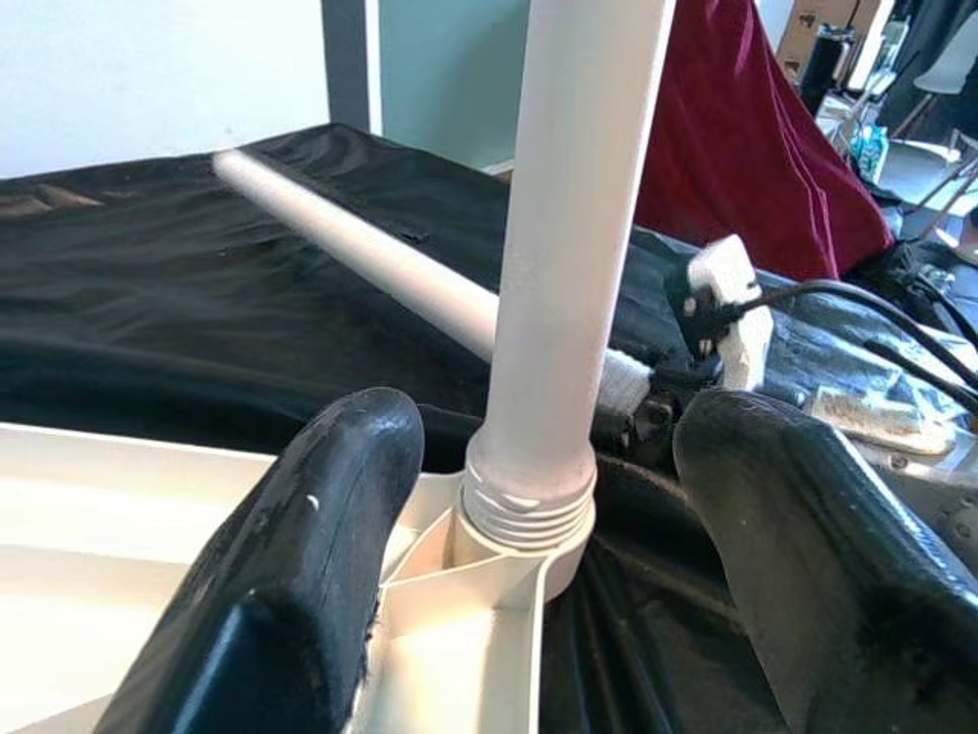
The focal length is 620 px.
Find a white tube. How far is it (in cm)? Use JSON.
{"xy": [596, 54], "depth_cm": 14.3}
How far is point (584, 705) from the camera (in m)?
0.206
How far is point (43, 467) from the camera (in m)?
0.242
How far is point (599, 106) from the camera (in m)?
0.150
